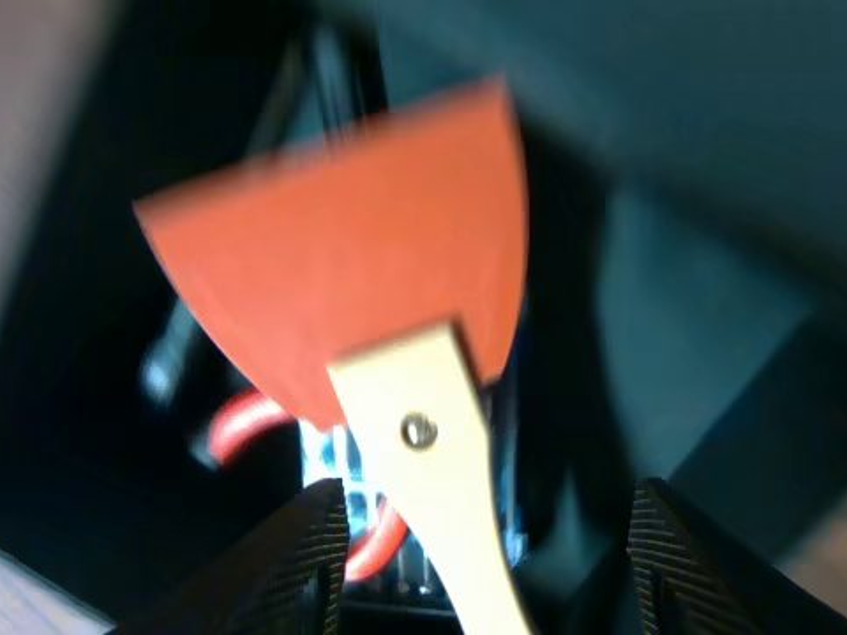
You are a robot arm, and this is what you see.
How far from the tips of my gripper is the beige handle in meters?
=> 0.061 meters
